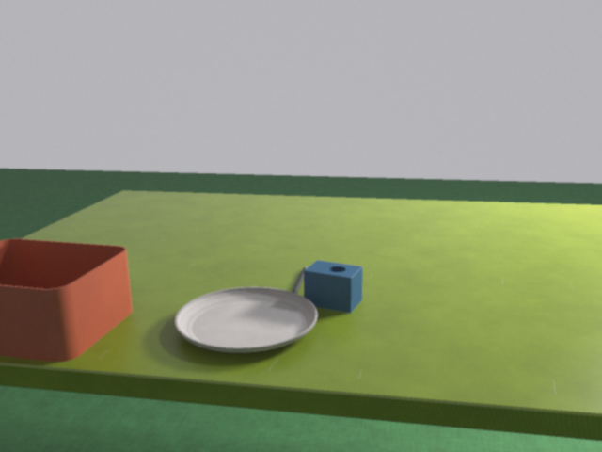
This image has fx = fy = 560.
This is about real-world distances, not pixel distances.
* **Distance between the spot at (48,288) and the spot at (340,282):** 0.413 meters
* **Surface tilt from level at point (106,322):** 90 degrees
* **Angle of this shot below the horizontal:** 16 degrees
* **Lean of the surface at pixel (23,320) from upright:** 0 degrees
